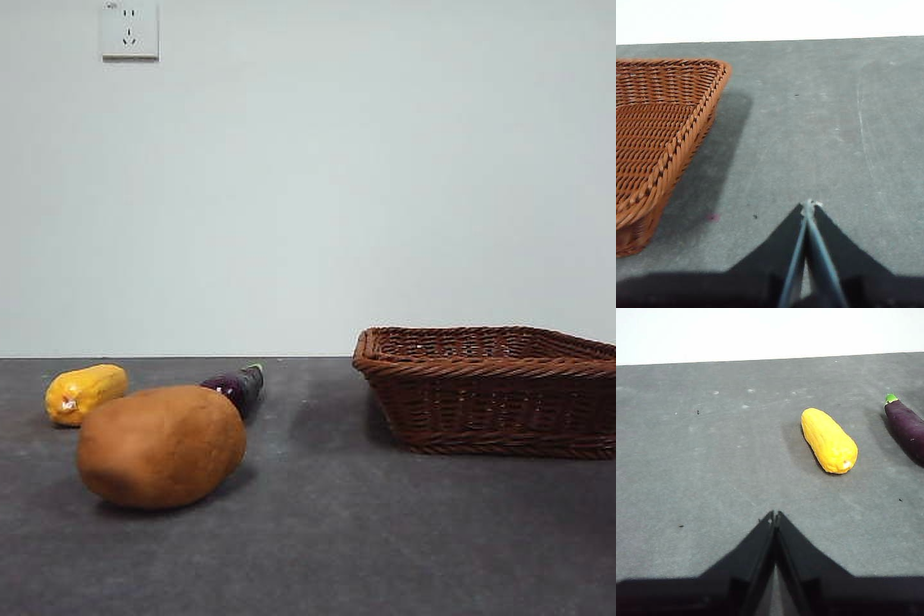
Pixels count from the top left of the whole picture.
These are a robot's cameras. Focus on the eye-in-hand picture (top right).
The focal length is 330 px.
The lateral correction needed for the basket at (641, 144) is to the left.
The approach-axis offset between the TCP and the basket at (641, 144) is 219 millimeters.
